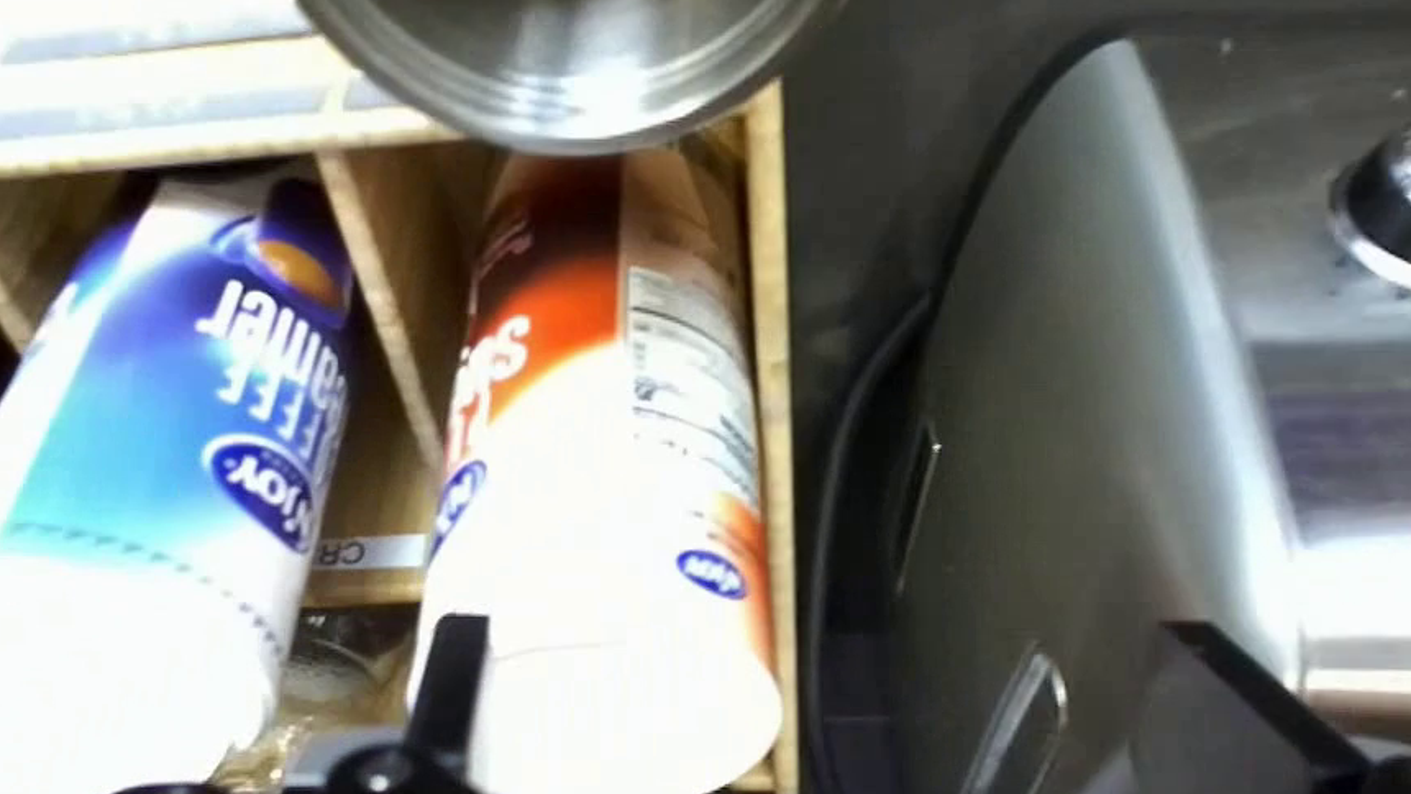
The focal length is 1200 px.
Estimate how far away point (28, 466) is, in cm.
23.5
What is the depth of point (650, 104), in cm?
17.8
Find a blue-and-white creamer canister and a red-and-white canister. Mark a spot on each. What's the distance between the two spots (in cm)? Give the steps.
Blue-and-white creamer canister: pixel (123, 489), depth ≈ 23.6 cm
Red-and-white canister: pixel (611, 604), depth ≈ 22.3 cm
Difference in the image plane ≈ 9.8 cm
Depth difference = 23.6 - 22.3 = 1.3 cm
Total distance = √(difference in the image plane² + depth difference²) = √(9.8² + 1.3²) = 9.9 cm
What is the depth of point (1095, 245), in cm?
26.8
